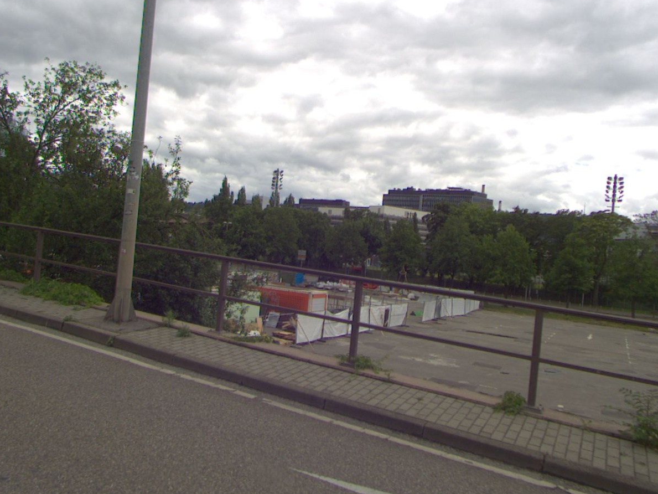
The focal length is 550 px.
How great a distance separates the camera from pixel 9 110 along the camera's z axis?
12.4 m

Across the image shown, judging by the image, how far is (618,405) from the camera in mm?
25687

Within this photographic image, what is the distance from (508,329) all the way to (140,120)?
49730mm

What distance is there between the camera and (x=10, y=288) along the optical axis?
9131 mm

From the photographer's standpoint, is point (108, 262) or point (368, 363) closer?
point (108, 262)

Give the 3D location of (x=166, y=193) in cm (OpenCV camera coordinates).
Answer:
(-316, -100, 1058)

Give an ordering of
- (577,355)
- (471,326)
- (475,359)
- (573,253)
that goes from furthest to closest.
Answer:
(573,253) → (471,326) → (577,355) → (475,359)

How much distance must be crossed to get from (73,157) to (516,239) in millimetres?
73984

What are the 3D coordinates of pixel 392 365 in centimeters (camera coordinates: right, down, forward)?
(339, 612, 2935)

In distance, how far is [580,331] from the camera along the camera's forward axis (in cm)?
5598

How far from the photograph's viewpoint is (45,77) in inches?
523

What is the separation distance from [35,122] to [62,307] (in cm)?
762

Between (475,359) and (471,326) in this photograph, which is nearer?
(475,359)

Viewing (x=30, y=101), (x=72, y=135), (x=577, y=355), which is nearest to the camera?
(x=72, y=135)

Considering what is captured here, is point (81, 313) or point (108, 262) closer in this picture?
point (81, 313)

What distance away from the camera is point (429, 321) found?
52008 millimetres

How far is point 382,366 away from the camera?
28591 mm

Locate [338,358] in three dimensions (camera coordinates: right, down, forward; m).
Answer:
(0.52, 5.83, 29.62)

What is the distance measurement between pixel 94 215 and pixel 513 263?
71.1 meters

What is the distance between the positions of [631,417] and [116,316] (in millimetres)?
23461

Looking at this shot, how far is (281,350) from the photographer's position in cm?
3005

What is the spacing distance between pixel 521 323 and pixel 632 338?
1030 cm

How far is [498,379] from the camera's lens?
2867 cm
